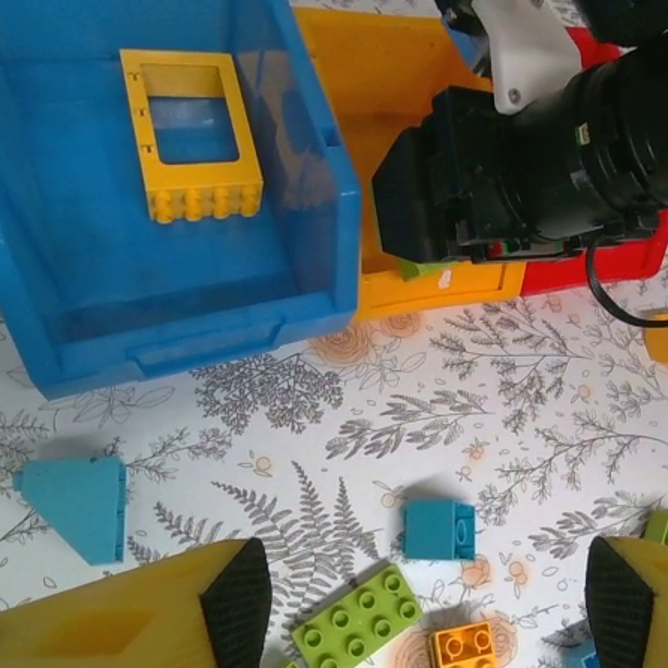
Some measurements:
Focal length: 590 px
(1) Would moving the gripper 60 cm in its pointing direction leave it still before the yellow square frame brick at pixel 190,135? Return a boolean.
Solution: false
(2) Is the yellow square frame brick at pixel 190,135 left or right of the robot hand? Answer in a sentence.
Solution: To grasp the yellow square frame brick at pixel 190,135, the jaws have to slide left.
